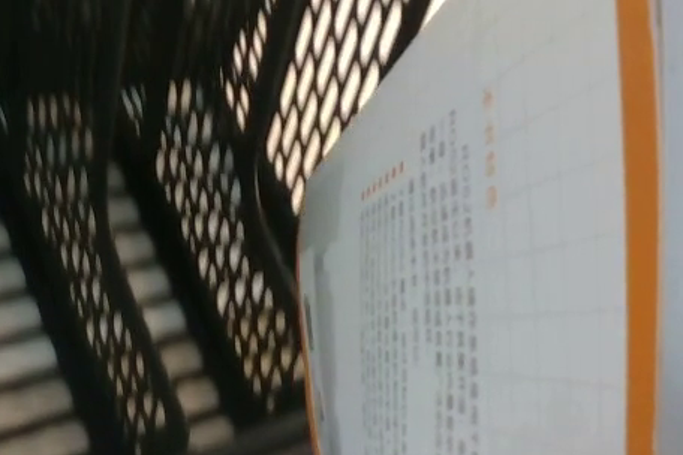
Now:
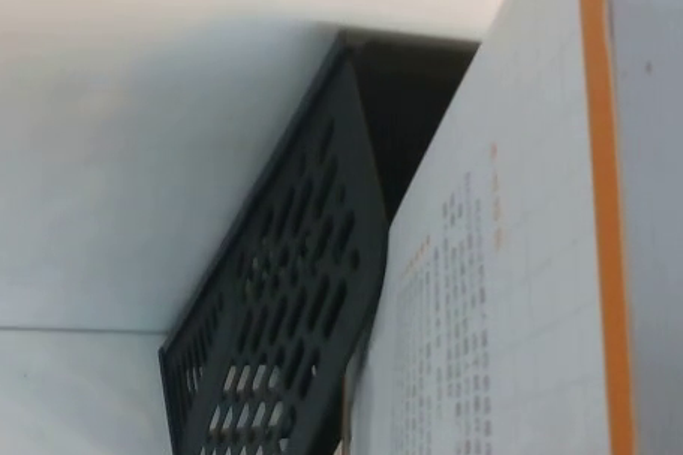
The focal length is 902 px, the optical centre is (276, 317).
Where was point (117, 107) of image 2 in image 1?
out of view
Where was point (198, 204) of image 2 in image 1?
out of view
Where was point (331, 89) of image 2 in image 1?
out of view
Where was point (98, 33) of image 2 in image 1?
out of view
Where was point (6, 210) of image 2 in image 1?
out of view
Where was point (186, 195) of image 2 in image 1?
out of view
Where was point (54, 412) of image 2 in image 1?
out of view
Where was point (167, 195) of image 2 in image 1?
out of view
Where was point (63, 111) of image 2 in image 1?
out of view
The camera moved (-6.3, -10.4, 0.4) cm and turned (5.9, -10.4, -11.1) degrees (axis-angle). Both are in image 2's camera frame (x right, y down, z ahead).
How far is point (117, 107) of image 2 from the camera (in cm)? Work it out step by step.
Match in image 1: out of view, so can't triangulate
Depth ≈ 35.5 cm
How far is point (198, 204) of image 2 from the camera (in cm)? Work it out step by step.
Match in image 1: out of view, so can't triangulate
Depth ≈ 42.9 cm
